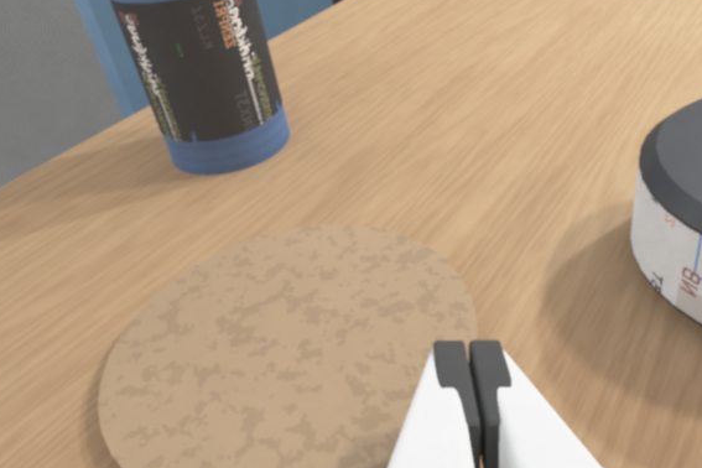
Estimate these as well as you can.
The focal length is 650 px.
For the next grasp on the bottle, shift left or shift right?
left
What distance along the pointing axis separates the jaws from the coaster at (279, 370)?
around 23 millimetres
how far from the point at (186, 430) are the gripper tips right now
around 68 millimetres
If the gripper moves 50 millimetres in the direction it points, is it still short of the bottle, or not?
yes
How far is the point at (175, 125) from the end effector fingertips?
around 161 millimetres
Give the distance from the end effector fingertips to the point at (31, 201).
around 201 millimetres
On which side, left or right, of the fingers is the coaster?
left
